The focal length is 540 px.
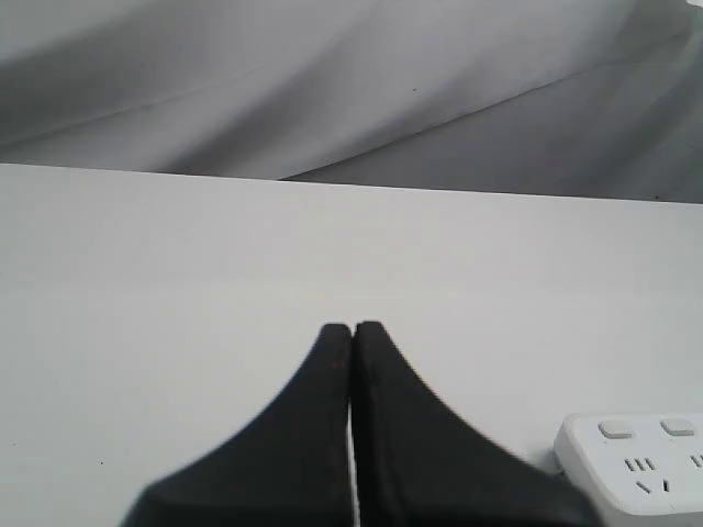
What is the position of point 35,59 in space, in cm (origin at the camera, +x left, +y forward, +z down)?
(46.1, 80.3, -26.3)

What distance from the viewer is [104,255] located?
511 millimetres

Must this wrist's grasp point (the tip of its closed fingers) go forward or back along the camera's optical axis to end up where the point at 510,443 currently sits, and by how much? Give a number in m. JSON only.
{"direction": "forward", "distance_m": 0.226}

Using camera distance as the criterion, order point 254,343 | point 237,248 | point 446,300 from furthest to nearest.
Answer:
point 237,248
point 446,300
point 254,343

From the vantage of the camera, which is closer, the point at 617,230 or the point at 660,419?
the point at 660,419

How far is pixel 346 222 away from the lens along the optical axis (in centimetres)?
60.1

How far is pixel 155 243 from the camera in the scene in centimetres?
53.7

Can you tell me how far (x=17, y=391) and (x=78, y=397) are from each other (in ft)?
0.137

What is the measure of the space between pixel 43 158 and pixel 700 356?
92.4 cm

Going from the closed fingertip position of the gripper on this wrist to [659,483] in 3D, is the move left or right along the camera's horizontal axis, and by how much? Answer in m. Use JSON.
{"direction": "right", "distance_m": 0.162}

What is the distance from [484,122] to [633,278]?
469 mm

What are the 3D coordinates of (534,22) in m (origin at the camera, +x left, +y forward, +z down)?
(-0.289, 0.852, -0.338)

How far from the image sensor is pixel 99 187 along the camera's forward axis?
641mm

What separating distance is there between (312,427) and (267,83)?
2.754ft

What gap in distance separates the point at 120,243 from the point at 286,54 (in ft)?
1.441

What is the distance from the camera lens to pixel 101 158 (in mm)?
896

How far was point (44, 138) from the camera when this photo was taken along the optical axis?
2.848ft

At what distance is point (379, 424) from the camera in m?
0.077

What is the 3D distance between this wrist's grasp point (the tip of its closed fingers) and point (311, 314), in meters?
0.336

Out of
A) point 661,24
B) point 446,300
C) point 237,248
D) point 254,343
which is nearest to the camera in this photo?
point 254,343

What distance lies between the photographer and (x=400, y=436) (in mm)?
72

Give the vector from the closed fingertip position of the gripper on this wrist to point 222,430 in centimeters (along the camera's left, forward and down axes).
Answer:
(8.2, 22.4, 9.0)

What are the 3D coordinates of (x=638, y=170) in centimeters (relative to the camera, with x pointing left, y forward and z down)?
(-53.4, 100.8, -12.6)

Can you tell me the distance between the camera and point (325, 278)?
19.71 inches

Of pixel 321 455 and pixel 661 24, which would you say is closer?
pixel 321 455

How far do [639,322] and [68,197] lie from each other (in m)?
0.594

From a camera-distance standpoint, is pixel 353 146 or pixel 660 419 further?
pixel 353 146
